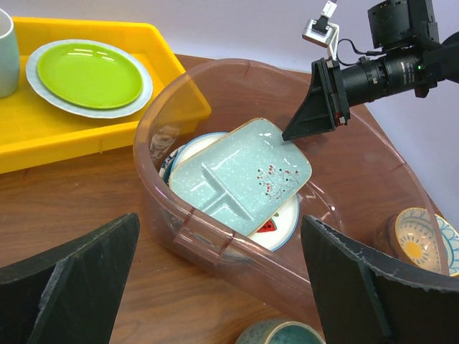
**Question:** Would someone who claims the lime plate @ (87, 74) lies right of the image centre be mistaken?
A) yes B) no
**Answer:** A

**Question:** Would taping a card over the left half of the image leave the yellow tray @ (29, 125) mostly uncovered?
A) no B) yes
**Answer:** A

